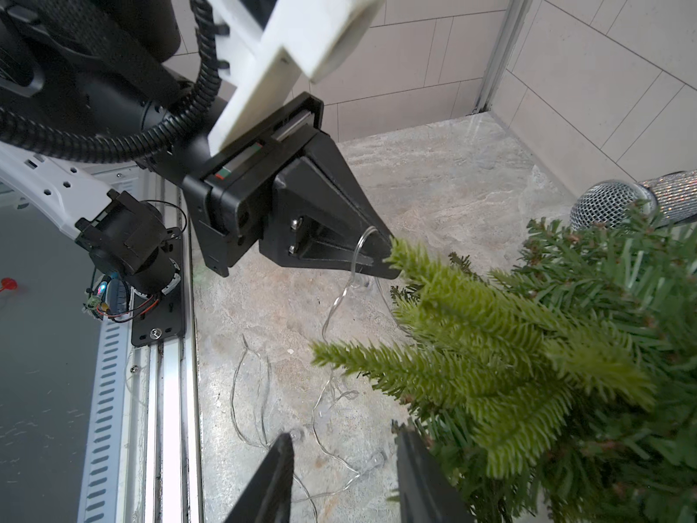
Checking the surface at <624, 106> against the surface at <317, 400>, the farther from the camera turns out to be the surface at <624, 106>.
The picture puts the surface at <199, 157> at a depth of 16.0 centimetres.
Out of the surface at <328, 505> and the surface at <496, 177>, the one further from the camera is the surface at <496, 177>.
The distance between the lens and the surface at <137, 105> is 16.6 centimetres.
The Euclidean distance from the surface at <137, 105> to the surface at <317, 400> measures 34.2 centimetres.
From the surface at <624, 106> to the surface at <199, 157> it is 65.9 centimetres.
The distance between the lens and the surface at <424, 104> is 76.0 centimetres.
